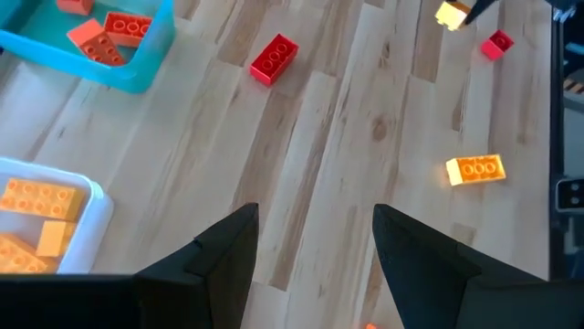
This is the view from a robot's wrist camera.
Assuming the camera doesn't move, which way should the yellow brick at column 31, row 197 be pushed sideways so it sits in the horizontal centre of the image?
=> right
fingertips to the right of the orange brick at column 88, row 36?
=> yes
To reach the yellow brick at column 31, row 197, which vertical direction in the picture must the orange brick at column 88, row 36 travel?
=> down
Does moving the gripper forward 180 mm result in the fingertips stopping short of the orange brick at column 88, row 36?
=> yes
